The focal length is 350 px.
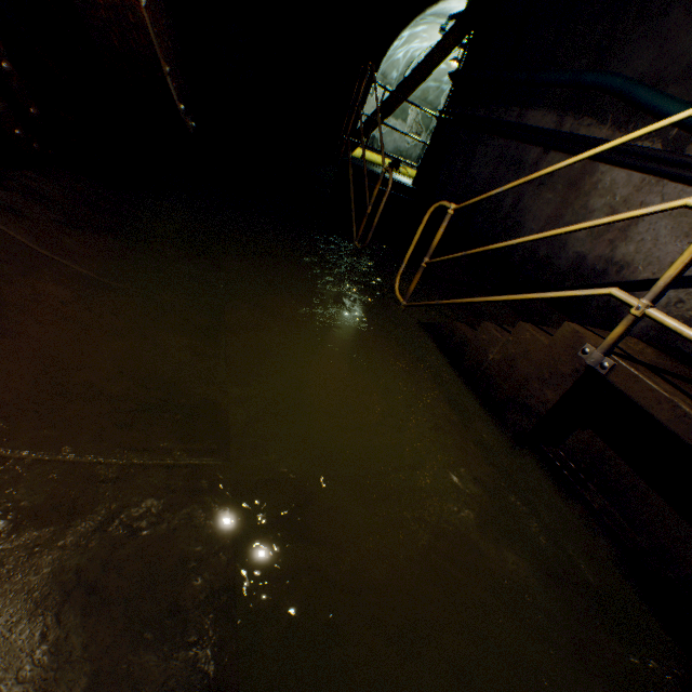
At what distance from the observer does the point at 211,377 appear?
185 cm

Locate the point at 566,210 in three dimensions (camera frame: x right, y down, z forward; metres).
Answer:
(2.25, -1.39, 3.53)

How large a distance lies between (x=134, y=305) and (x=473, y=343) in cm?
228

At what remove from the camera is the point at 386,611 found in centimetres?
135

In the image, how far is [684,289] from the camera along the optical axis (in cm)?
262

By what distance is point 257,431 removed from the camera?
183 cm

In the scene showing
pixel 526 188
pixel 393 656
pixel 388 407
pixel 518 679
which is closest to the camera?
pixel 393 656

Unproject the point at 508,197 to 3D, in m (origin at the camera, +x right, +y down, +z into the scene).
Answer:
(1.98, -1.81, 4.20)

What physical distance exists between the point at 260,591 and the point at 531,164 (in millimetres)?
4695

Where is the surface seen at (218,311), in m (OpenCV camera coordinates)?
(-0.87, -0.23, 2.38)

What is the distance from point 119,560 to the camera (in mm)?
1066

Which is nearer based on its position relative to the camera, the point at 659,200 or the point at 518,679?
the point at 518,679

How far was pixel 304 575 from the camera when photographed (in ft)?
4.44

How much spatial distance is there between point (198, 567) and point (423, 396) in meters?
1.91

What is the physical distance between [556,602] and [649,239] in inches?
112

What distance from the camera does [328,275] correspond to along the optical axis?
3996 millimetres

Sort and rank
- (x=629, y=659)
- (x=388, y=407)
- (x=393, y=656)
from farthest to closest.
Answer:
1. (x=388, y=407)
2. (x=629, y=659)
3. (x=393, y=656)

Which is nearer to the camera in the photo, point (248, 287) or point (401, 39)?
point (248, 287)

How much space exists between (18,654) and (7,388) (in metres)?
0.87

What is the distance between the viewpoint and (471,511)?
6.28ft

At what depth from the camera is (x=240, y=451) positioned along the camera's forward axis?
5.58 feet

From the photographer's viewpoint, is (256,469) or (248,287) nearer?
(256,469)

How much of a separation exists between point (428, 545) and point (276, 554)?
74 cm
